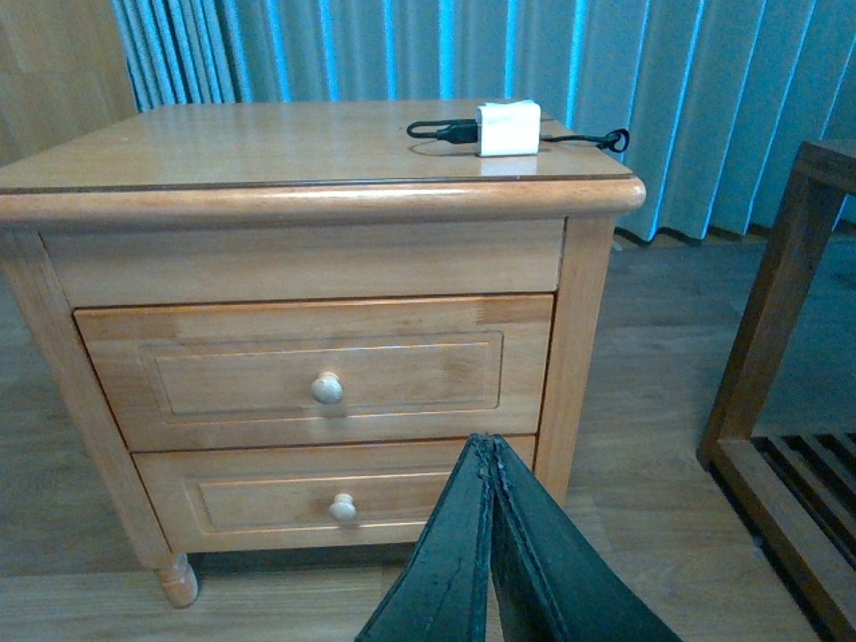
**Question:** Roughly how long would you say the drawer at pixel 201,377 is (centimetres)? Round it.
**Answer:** ~37cm

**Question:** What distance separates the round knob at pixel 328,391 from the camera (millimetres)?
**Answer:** ~433mm

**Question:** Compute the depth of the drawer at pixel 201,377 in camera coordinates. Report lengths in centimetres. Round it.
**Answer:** ~44cm

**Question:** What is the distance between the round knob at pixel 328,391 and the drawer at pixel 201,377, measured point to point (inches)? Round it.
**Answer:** ~4in

